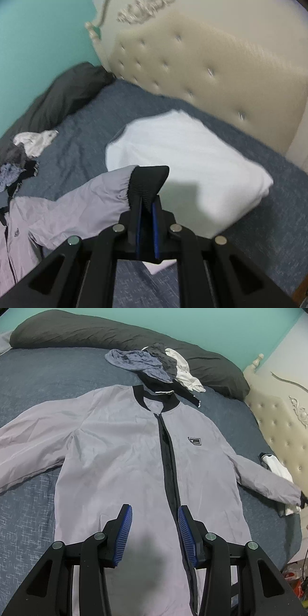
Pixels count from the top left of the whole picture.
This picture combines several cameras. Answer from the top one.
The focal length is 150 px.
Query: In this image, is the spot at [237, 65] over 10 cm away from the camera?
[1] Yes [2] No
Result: [1]
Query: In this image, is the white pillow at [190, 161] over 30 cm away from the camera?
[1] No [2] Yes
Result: [1]
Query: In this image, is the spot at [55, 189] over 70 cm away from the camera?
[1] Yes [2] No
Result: [2]
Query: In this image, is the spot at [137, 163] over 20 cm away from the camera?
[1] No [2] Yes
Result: [2]
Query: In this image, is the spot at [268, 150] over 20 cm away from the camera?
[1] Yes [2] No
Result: [1]
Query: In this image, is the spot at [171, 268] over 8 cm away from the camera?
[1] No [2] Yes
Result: [2]
